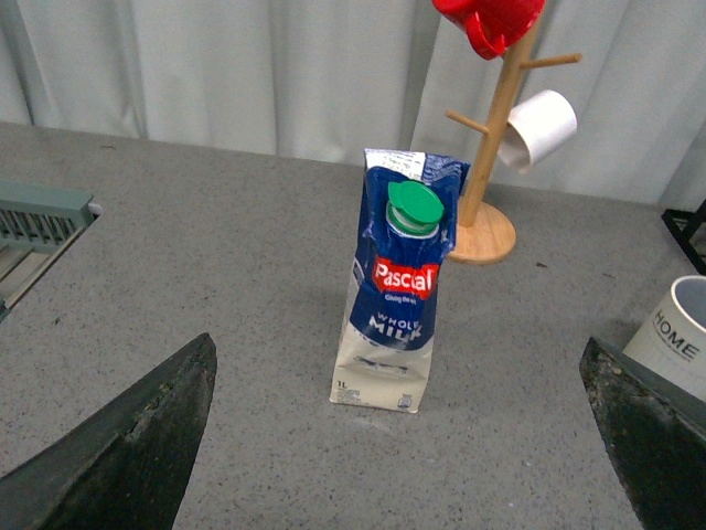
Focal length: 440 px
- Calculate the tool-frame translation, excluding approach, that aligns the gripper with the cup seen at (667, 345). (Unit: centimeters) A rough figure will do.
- Right: 25 centimeters / down: 16 centimeters
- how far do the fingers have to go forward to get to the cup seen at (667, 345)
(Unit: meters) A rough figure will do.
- 0.20 meters
